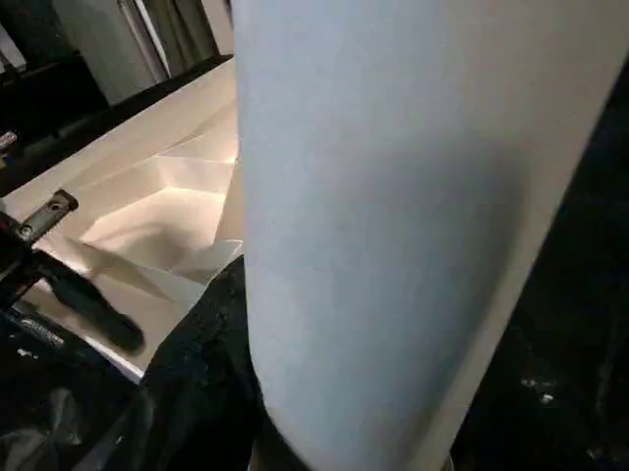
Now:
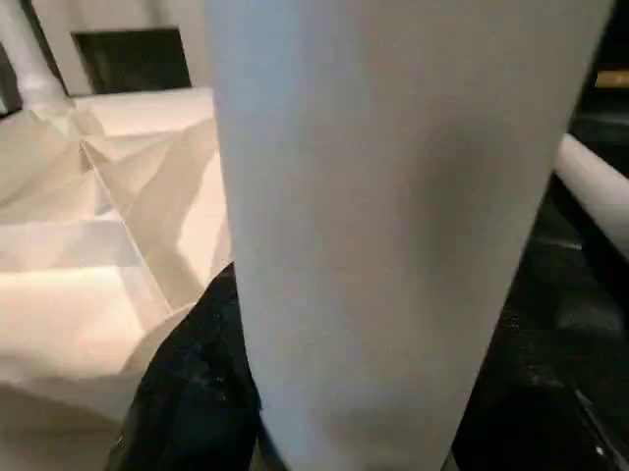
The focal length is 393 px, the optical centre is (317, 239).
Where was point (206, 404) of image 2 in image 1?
on the gripper
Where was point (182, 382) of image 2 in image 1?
on the gripper
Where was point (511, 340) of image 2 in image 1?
on the gripper
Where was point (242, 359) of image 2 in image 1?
on the gripper
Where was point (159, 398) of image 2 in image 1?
on the gripper
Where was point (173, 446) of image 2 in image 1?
on the gripper
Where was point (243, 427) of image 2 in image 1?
on the gripper
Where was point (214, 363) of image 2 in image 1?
on the gripper
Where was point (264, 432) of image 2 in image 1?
on the gripper
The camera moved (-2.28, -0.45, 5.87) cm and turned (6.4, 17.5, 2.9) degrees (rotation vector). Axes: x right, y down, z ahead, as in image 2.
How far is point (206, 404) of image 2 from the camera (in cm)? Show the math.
Match in image 1: it moves with the camera, so can't triangulate
Depth ≈ 6.2 cm
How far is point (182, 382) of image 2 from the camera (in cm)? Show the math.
Match in image 1: it moves with the camera, so can't triangulate
Depth ≈ 6.2 cm
